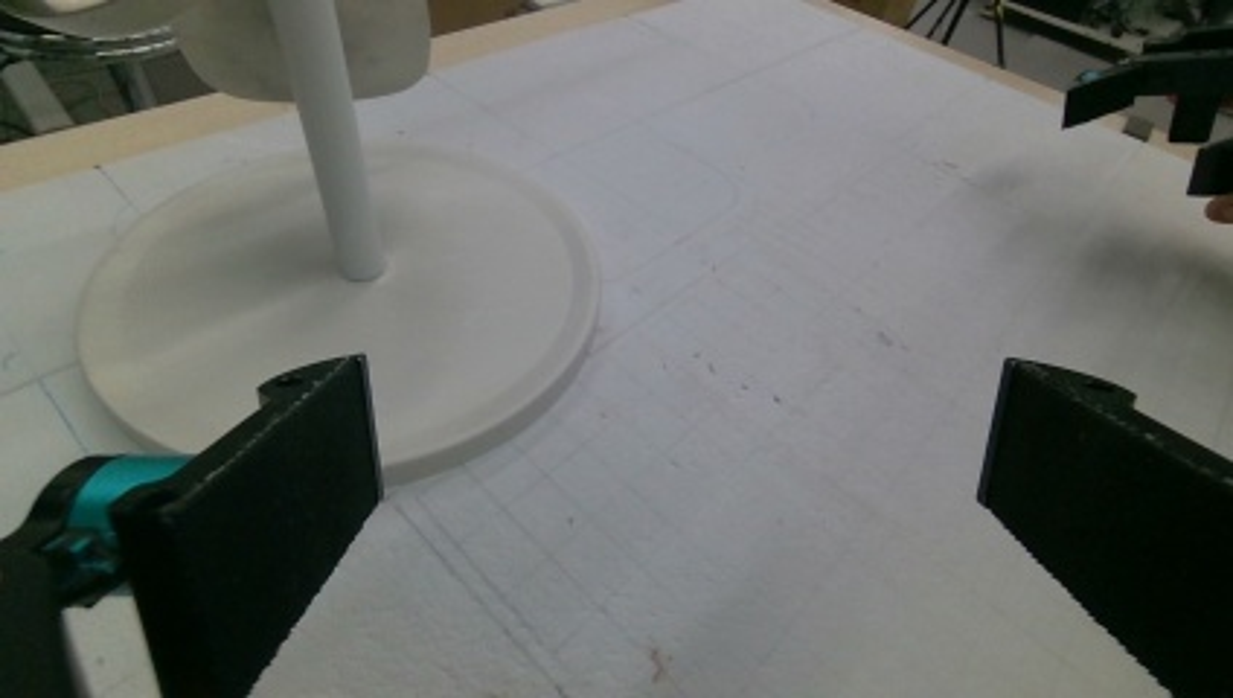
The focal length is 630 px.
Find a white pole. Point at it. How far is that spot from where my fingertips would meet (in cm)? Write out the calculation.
Where the fingertips would meet: at (675, 383), depth ≈ 11.2 cm
White pole: at (318, 97), depth ≈ 21.3 cm
Forward = object depth - fingertip depth = 21.3 - 11.2 = 10.1 cm
Right of the fingertips ≈ -11.1 cm
Down from the fingertips ≈ -9.1 cm
Total distance = sqrt(forward^2 + right^2 + down^2) = sqrt(10.1^2 + (-11.1)^2 + (-9.1)^2) = 17.6 cm
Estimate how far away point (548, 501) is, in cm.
22.1
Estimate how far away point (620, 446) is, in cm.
24.0
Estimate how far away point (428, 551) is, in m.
0.204
